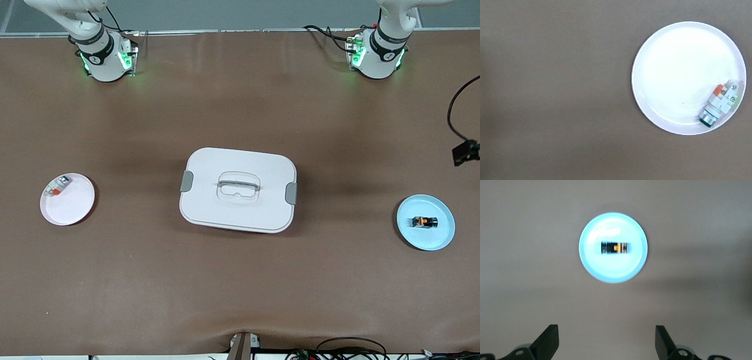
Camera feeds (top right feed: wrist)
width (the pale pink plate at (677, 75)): 18 cm.
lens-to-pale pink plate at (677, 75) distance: 64 cm.
